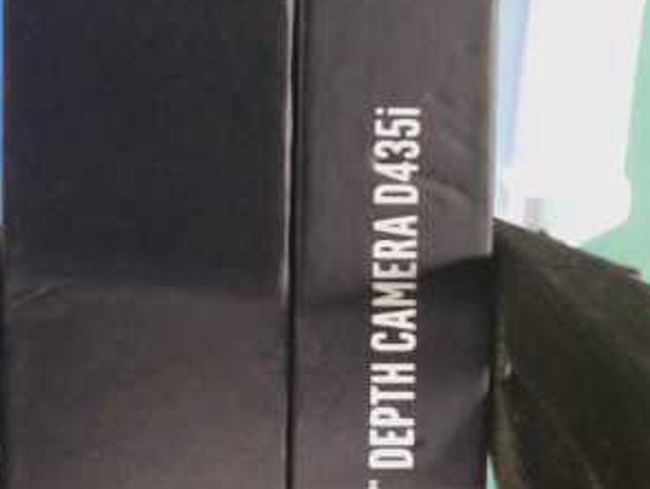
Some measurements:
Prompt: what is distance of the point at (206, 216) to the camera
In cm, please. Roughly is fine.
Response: 13 centimetres

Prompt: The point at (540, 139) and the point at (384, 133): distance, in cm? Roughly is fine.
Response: 16 centimetres

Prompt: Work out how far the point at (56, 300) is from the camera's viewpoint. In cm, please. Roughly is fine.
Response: 13 centimetres

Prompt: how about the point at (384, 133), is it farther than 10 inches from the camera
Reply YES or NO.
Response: NO

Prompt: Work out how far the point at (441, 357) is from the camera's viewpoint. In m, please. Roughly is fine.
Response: 0.13 metres

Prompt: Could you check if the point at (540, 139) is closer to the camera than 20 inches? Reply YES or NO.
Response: YES

